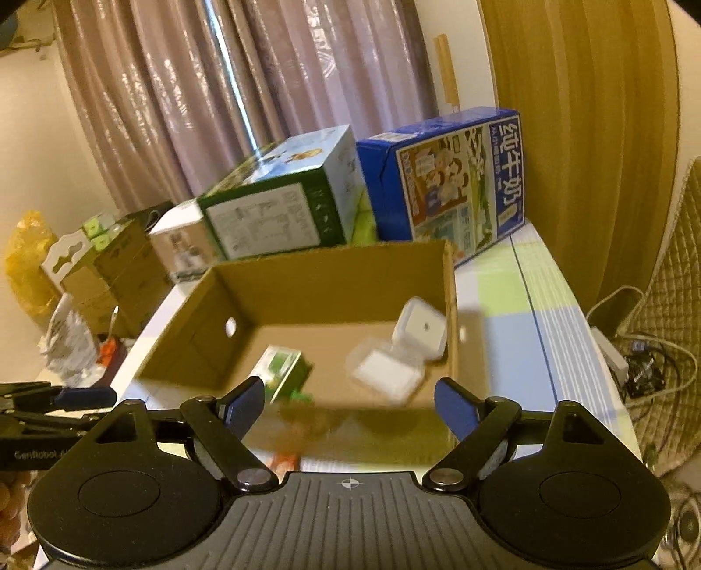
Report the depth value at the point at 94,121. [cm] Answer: 123.8
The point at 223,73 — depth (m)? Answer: 1.096
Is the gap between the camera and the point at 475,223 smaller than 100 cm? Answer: yes
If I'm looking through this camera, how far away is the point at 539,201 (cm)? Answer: 57.8
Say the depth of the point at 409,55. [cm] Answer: 102.4
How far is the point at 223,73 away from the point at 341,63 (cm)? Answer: 52.1
